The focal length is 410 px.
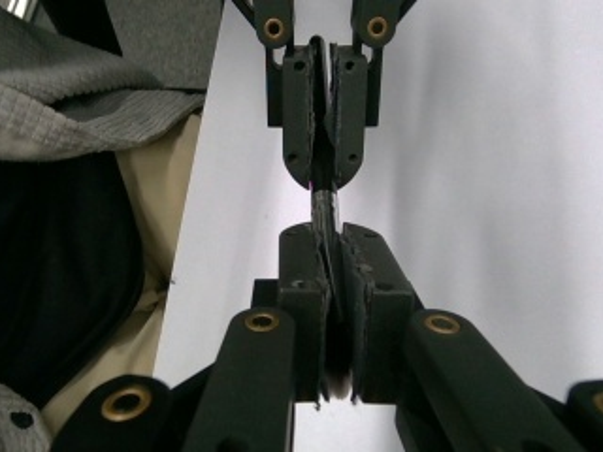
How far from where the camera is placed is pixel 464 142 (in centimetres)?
22.4

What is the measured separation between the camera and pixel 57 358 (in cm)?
29.4

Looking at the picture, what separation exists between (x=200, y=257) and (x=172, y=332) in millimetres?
40

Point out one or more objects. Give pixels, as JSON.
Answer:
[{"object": "rod", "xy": [325, 200]}]

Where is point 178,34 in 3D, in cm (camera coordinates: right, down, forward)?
(-33.7, -52.1, 109.8)

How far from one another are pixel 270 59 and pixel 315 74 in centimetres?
1.3

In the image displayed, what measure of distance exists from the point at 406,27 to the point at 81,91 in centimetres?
24.0

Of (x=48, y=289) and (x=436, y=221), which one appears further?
(x=48, y=289)

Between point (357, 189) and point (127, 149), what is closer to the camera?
point (357, 189)

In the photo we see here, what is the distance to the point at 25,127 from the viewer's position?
24.5 cm

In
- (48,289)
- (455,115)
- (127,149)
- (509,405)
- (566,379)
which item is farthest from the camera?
(127,149)

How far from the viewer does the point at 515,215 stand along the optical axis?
0.691ft

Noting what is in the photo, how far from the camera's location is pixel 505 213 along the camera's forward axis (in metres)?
0.211

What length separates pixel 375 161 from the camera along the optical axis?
0.735 ft

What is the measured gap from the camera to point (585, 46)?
238 millimetres

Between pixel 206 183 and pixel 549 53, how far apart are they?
8.22 inches

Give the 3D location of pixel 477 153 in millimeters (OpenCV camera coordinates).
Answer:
(94, -39, 222)

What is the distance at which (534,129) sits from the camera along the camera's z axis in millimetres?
224
